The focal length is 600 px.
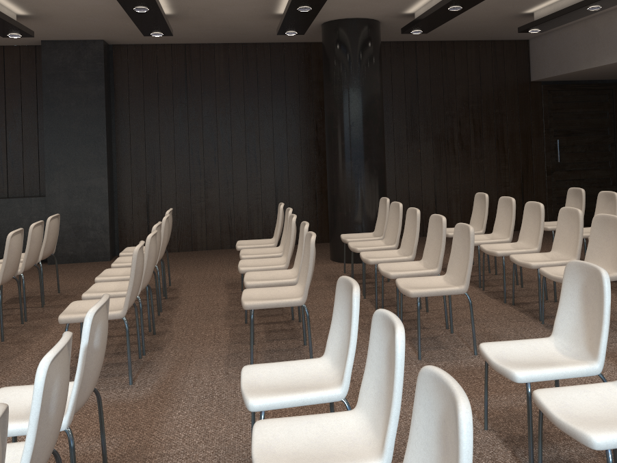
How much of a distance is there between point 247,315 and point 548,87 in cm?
679

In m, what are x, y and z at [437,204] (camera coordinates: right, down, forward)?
(2.08, -0.44, 9.68)

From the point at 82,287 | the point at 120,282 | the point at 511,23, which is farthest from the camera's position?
the point at 511,23

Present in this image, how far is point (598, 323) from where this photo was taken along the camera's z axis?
2.96 meters

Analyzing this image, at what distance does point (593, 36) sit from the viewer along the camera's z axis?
783 centimetres

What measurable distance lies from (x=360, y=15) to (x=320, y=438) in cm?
599

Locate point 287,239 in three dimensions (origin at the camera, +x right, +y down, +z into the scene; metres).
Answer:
(-0.20, 0.07, 5.82)

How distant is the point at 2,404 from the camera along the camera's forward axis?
1.68 meters

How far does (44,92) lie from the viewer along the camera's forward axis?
27.2 ft

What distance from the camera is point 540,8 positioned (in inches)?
282

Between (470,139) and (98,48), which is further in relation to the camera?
(470,139)

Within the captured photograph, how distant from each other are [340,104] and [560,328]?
4911 mm

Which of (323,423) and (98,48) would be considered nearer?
(323,423)

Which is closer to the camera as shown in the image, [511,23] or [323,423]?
[323,423]

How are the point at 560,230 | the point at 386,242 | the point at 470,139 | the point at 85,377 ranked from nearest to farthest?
the point at 85,377 < the point at 560,230 < the point at 386,242 < the point at 470,139

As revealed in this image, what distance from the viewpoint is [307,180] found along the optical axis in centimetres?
935

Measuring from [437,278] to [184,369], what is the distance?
199 centimetres

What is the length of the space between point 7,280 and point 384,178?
4.52 metres

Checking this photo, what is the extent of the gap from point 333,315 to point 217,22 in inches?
214

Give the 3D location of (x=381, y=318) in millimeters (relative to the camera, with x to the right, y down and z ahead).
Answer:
(282, 329, 2391)

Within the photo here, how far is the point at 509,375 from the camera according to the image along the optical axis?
288 centimetres

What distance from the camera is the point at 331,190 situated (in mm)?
7898

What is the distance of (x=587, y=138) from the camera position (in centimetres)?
990
